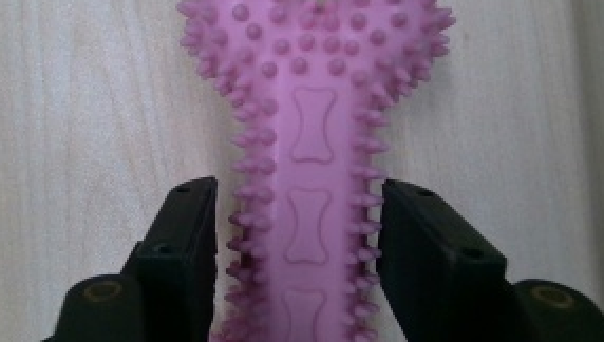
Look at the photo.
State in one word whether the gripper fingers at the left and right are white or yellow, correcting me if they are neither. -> Black
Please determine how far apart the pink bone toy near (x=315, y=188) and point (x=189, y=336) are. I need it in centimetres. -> approx. 3.2 centimeters
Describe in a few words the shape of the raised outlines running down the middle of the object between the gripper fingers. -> small bone-like outlines
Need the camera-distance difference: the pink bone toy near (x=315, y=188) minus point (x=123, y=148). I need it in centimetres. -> approx. -3.9 centimeters
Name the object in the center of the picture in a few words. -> a spiky rubber dog toy
